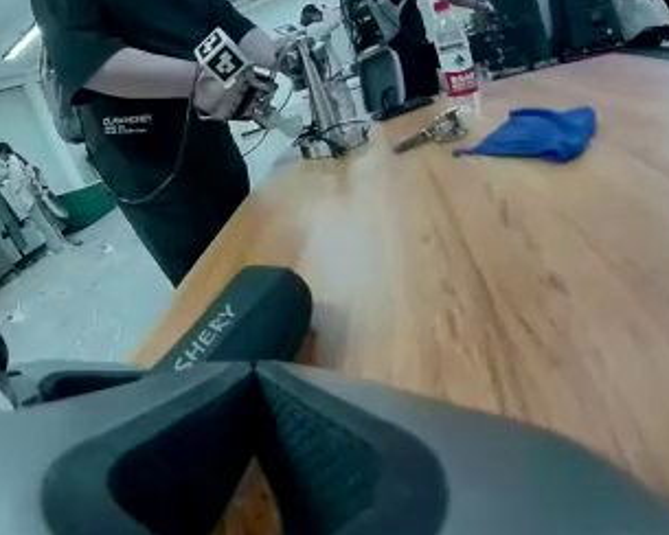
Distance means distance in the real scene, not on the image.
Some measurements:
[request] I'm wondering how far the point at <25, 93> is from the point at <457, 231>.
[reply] 5.716 m.
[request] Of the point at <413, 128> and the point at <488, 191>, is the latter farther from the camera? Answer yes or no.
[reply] No.
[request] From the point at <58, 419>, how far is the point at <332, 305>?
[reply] 0.231 m.
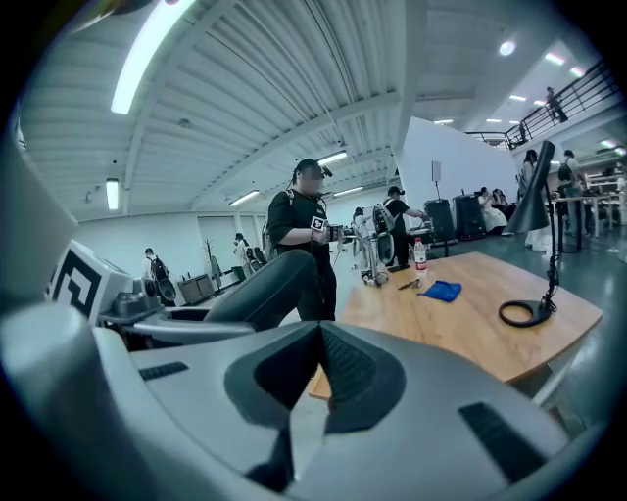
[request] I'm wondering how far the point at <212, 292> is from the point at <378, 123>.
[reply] 5.712 m.
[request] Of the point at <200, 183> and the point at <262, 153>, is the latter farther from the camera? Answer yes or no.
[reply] No.
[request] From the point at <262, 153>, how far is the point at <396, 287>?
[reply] 2.835 m.
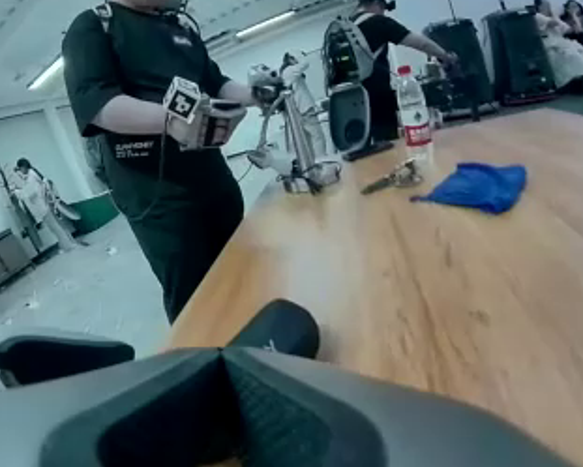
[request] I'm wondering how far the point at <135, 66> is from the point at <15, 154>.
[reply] 4.599 m.
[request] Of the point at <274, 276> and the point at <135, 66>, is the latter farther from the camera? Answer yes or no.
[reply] Yes.
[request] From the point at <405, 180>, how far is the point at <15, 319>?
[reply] 3.375 m.
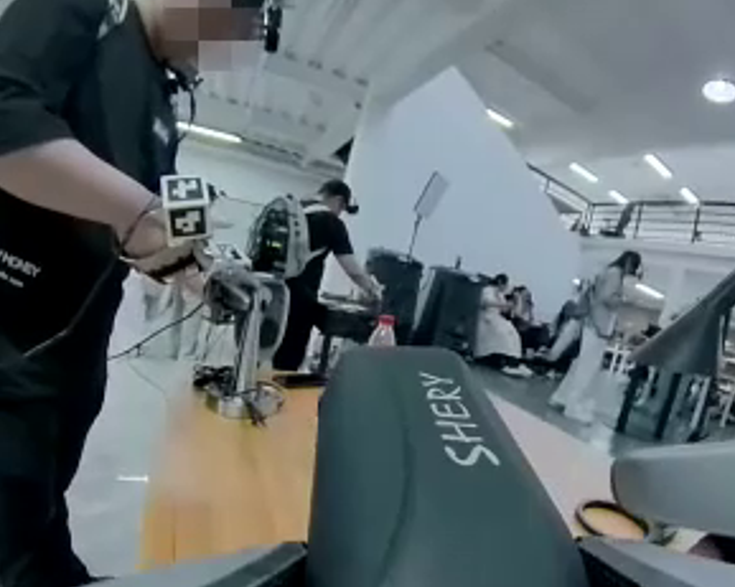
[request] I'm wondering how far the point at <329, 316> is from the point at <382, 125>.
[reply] 2.309 m.
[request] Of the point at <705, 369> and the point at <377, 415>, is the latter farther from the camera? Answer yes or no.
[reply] No.
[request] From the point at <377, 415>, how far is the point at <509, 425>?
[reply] 0.969 m.
